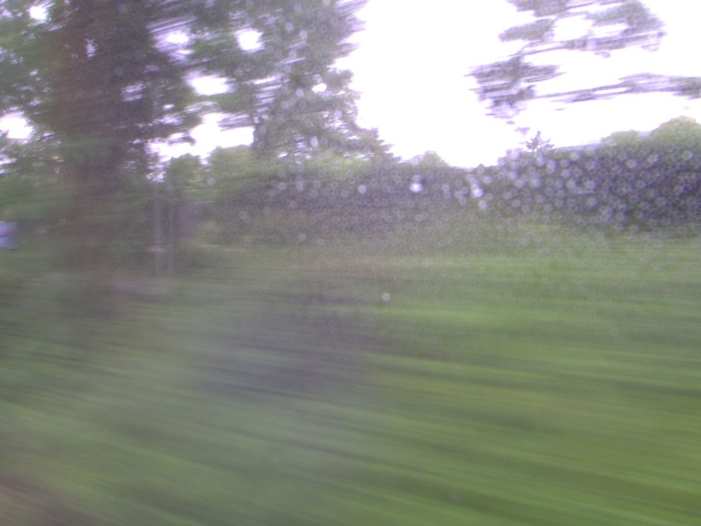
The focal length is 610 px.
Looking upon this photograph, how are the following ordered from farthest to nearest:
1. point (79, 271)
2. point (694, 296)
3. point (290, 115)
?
1. point (290, 115)
2. point (79, 271)
3. point (694, 296)

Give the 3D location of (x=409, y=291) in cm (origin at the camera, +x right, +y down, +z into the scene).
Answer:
(22, 10, 225)

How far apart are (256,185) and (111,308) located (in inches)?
351

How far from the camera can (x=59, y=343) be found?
4.24 metres

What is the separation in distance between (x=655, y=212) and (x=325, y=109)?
34.1 feet

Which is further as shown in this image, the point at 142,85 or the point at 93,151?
the point at 142,85

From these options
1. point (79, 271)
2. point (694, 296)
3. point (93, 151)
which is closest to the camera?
point (694, 296)

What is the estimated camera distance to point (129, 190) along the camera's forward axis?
16.3ft

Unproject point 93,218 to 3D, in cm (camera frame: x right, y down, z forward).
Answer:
(-194, -33, 464)

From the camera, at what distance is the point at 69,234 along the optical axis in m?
4.94

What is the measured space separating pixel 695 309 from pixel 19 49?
14.8ft

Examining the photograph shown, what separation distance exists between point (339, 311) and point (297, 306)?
34 centimetres

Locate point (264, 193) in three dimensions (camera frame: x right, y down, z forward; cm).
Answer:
(-183, -143, 1305)

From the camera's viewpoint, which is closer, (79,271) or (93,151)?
(93,151)

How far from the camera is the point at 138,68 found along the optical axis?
16.8 ft

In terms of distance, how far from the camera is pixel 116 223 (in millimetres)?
4469

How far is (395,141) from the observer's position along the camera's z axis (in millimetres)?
71215

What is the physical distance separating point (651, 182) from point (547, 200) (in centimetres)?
158

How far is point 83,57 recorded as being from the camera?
4.33m

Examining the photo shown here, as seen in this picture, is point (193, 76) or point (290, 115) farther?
point (290, 115)

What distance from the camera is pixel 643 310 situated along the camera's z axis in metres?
2.25

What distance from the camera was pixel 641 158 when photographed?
29.1 feet

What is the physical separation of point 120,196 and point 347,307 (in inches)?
105
